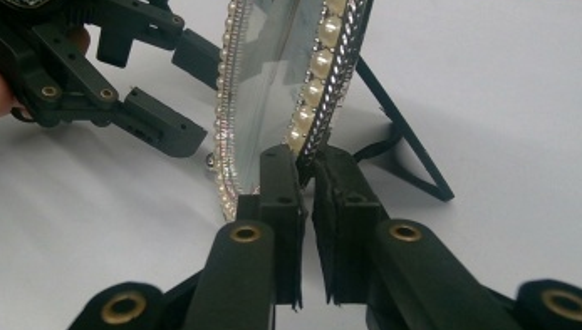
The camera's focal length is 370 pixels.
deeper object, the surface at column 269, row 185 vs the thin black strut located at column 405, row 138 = The thin black strut located at column 405, row 138
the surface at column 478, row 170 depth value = 211 mm
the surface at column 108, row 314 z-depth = 55 mm
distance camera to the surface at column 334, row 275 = 81 mm
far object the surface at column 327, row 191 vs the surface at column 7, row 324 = The surface at column 7, row 324
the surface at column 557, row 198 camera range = 196 mm
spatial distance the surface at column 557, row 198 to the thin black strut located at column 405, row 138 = 82 mm
